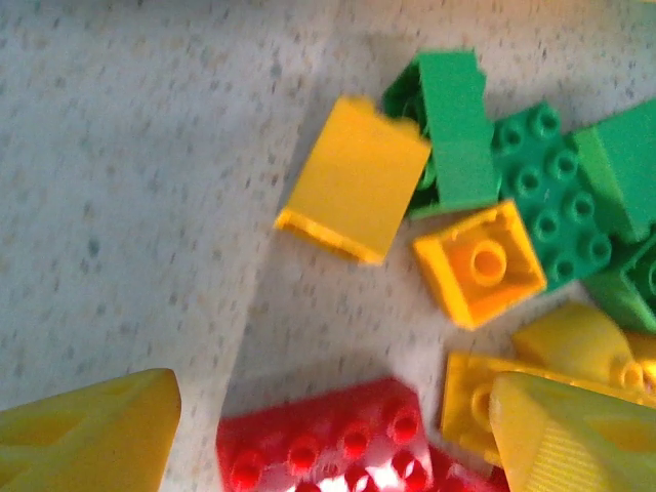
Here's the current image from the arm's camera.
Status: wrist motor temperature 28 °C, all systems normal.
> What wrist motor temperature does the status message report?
The wrist motor temperature is reported as 28 °C.
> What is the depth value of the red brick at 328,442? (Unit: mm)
about 117 mm
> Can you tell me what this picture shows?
Yellow, green and red toy building bricks lie scattered on a pale speckled surface, with two yellow gripper fingers at the lower corners.
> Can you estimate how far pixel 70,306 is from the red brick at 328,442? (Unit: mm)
about 90 mm
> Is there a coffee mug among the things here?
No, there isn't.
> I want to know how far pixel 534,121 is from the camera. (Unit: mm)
about 135 mm
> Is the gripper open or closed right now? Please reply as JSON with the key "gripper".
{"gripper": "open"}
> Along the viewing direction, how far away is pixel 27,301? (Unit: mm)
about 121 mm
